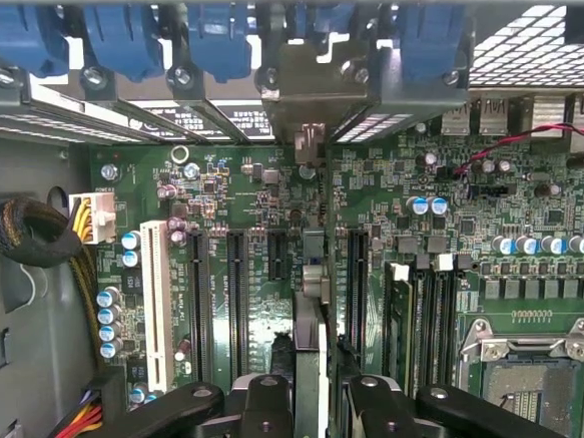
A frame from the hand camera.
Give me the depth of the blue latches located at x=213, y=33. Report lengths in meters. Tell me briefly.
I'd estimate 0.075 meters.
Work out how far the surface at x=109, y=301 is from the camera's viewpoint. Report lengths in meters. Tell me briefly.
Approximately 0.198 meters.
Distance of the motherboard located at x=252, y=198 from the lens (meters)? Tell me briefly.
Looks like 0.201 meters.
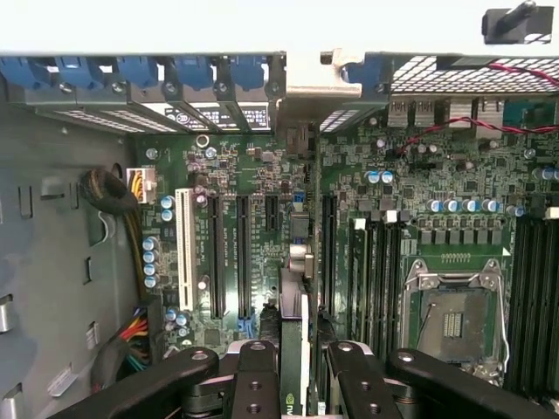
Give me the depth of the motherboard located at x=438, y=188. Report lengths in meters. Tell me briefly.
I'd estimate 0.247 meters.
Work out how far the surface at x=499, y=317 is from the camera's viewpoint. Report lengths in meters. Tell me briefly.
Approximately 0.257 meters.
Distance of the surface at x=141, y=235 from the lens (meters)? Tell me briefly.
Looks like 0.246 meters.
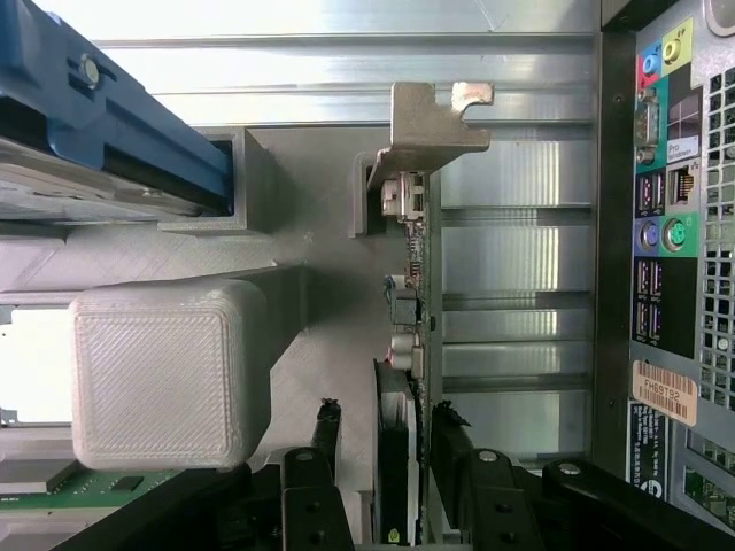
Give me the depth of the gpu located at x=396, y=460. Report lengths in meters. Tell me briefly.
I'd estimate 0.135 meters.
Work out how far the surface at x=206, y=37 is from the camera's viewpoint. Report lengths in meters. Tell me briefly.
Approximately 0.205 meters.
Distance of the surface at x=708, y=144 from the lens (meters)? Tell me briefly.
Looks like 0.153 meters.
